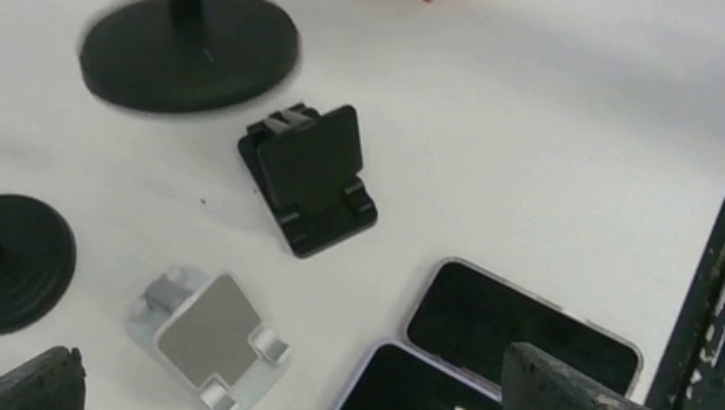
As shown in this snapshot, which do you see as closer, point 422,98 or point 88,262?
point 88,262

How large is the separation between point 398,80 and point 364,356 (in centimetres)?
23.4

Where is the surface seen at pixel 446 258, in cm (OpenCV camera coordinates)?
(5.8, 3.9, 51.6)

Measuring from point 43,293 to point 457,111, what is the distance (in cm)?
34.5

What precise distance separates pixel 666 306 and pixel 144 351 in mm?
365

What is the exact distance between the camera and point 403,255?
52.5 cm

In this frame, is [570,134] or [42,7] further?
[42,7]

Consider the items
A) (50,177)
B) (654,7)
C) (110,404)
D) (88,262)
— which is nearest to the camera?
(110,404)

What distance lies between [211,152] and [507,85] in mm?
243

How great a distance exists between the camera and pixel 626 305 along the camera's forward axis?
50.8 cm

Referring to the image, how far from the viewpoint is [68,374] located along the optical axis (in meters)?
0.131

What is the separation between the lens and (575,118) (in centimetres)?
58.0

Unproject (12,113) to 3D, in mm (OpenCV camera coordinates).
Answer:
(-294, -77, 585)

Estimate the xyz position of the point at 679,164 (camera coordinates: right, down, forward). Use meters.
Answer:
(0.235, -0.029, 0.561)

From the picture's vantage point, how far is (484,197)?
0.547m

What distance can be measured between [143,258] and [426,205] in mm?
216

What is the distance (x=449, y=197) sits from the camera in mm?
547

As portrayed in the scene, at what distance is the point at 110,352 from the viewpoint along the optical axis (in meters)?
0.489

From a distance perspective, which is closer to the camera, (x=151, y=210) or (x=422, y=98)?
(x=151, y=210)

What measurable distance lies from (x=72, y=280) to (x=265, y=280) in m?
0.146

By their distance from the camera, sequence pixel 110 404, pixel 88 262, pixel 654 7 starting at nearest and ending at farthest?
pixel 110 404
pixel 88 262
pixel 654 7

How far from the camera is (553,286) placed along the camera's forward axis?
51.4cm

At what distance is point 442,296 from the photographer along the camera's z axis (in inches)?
19.74
